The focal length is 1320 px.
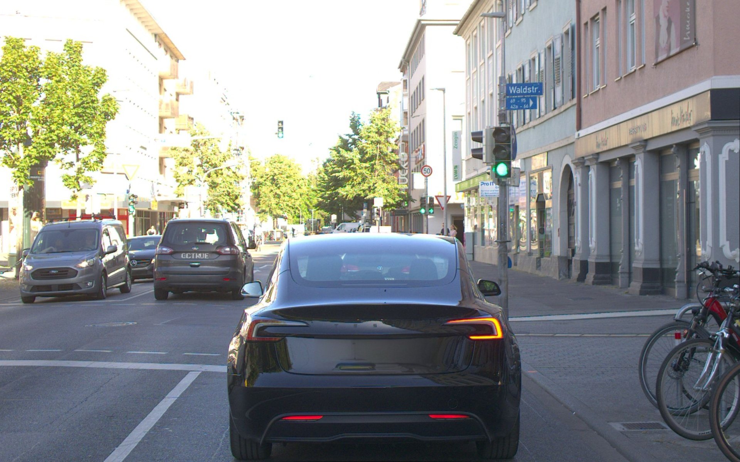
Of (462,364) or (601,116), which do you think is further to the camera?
(601,116)

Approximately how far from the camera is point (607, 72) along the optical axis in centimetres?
3345

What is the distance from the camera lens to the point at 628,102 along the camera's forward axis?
30.5m

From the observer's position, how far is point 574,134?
37775 millimetres

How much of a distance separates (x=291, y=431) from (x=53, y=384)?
569 centimetres

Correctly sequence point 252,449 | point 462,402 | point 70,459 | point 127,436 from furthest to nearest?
1. point 127,436
2. point 70,459
3. point 252,449
4. point 462,402

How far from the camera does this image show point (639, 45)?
29.6 metres

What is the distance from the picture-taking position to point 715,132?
23053 millimetres

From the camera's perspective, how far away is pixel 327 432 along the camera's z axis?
291 inches

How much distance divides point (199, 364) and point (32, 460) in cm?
564

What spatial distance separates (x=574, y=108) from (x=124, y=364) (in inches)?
993

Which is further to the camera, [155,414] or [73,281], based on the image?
[73,281]

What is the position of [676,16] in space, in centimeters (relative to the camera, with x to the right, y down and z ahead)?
(606, -408, 2588)

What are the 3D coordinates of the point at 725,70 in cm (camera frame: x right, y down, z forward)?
(616, -266, 2270)

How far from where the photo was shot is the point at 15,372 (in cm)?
1354

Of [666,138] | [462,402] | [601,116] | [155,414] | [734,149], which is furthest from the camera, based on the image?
[601,116]

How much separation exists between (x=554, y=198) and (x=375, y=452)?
3723 centimetres

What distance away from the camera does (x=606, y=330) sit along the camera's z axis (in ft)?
61.6

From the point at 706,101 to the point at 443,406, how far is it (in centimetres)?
1748

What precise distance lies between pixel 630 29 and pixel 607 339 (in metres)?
14.6

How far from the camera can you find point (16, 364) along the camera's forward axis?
47.3 ft

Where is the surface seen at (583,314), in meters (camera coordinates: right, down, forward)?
(3.73, 1.51, 22.77)

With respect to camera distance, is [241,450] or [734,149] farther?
[734,149]
